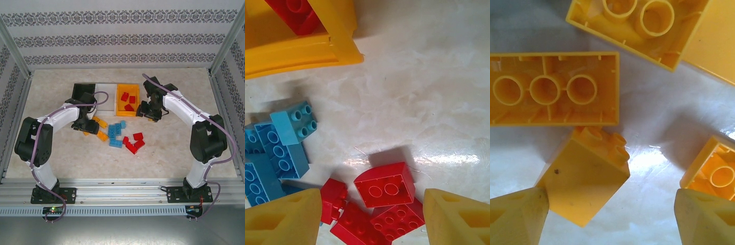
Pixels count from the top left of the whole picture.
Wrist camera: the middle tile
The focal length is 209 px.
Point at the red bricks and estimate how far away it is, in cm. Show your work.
Location: (384, 186)
Opposite edges: (358, 192), (413, 181)
Span in the image = sqrt((413 - 358)^2 + (192 - 181)^2) = 56 px
Real span ≈ 5.2 cm
Distance = focal length * real span / span in the image = 209 * 5.2 / 56 = 19.4 cm
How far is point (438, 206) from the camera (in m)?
0.075
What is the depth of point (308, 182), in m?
0.244
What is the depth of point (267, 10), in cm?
17.9
